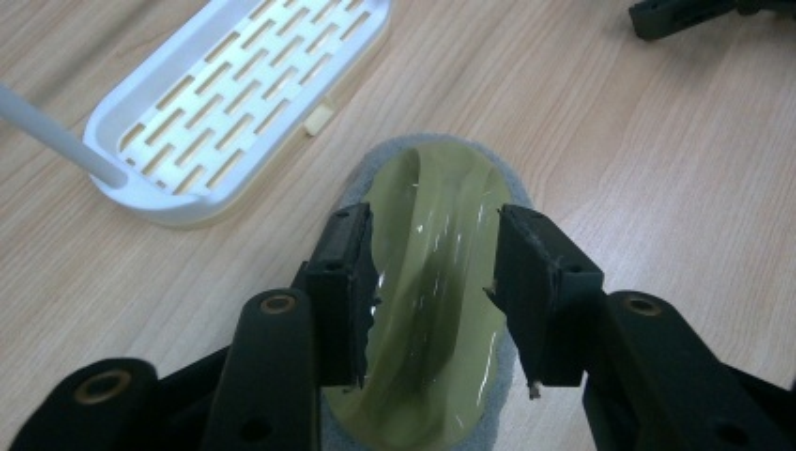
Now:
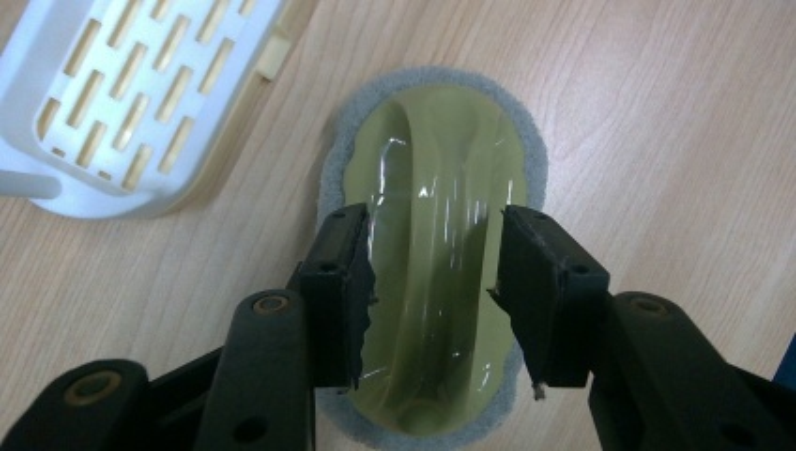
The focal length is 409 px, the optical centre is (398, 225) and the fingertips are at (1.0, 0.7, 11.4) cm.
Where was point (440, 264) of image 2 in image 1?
[425, 289]
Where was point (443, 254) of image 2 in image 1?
[429, 280]
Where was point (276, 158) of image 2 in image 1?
[304, 196]
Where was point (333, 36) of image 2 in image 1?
[367, 112]
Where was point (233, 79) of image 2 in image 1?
[283, 127]
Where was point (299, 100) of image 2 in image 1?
[332, 154]
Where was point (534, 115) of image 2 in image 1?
[525, 190]
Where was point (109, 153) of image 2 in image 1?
[171, 168]
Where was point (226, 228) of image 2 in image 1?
[248, 247]
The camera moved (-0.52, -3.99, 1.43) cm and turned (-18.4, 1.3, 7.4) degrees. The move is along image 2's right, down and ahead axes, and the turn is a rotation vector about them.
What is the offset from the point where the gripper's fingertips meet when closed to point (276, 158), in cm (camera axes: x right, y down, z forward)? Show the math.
Same point in image 1: (304, 196)
Lens distortion: small
Corrected for the turn = (304, 196) rotated by (18.4, -1.3, -7.4) degrees = (275, 70)
Parallax in y = 70 - 158 = -88 px
Pixels from centre = 70 - 225 = -155 px
Depth = (focal length * move down - pixels from centre * move ahead) / parallax = (409 * (-3.99) - (-155) * 1.43) / (-88) = (-1631.91 - (-221.65)) / (-88) = -1410.26 / (-88) = 16.0 cm
Right of the camera = (x - centre x) * depth / focal length = (276 - 398) * 16.0 / 409 = -4.8 cm
Down from the camera = (y - centre y) * depth / focal length = (158 - 225) * 16.0 / 409 = -2.6 cm
From the fingertips = (right, down, depth) - fingertips = (-4.8, -2.6, 16.0) - (1.0, 0.7, 11.4) = (-5.8, -3.3, 4.6) cm
Between the fingers? no
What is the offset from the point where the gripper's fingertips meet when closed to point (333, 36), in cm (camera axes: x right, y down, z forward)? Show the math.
Same point in image 1: (367, 112)
Lens distortion: small
Corrected for the turn = (367, 112) rotated by (18.4, -1.3, -7.4) degrees = (326, -43)
Parallax in y = -43 - 36 = -79 px
Pixels from centre = -43 - 225 = -268 px
Depth = (focal length * move down - pixels from centre * move ahead) / parallax = (409 * (-3.99) - (-268) * 1.43) / (-79) = (-1631.91 - (-383.24)) / (-79) = -1248.67 / (-79) = 15.8 cm
Right of the camera = (x - centre x) * depth / focal length = (333 - 398) * 15.8 / 409 = -2.5 cm
Down from the camera = (y - centre y) * depth / focal length = (36 - 225) * 15.8 / 409 = -7.3 cm
From the fingertips = (right, down, depth) - fingertips = (-2.5, -7.3, 15.8) - (1.0, 0.7, 11.4) = (-3.5, -8.0, 4.4) cm
Between the fingers? no
